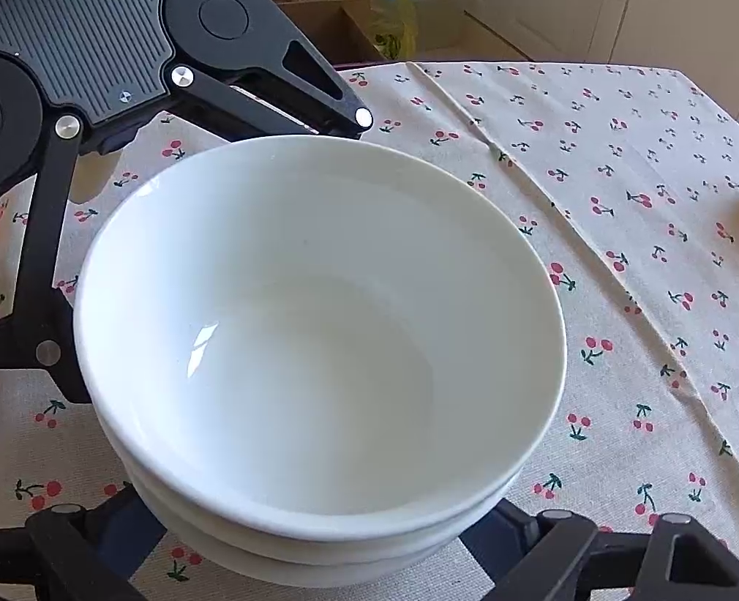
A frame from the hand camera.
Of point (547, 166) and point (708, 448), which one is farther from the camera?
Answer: Point (547, 166).
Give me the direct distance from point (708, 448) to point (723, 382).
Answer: 4.1 cm.
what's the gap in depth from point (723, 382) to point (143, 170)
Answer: 5.3 cm.
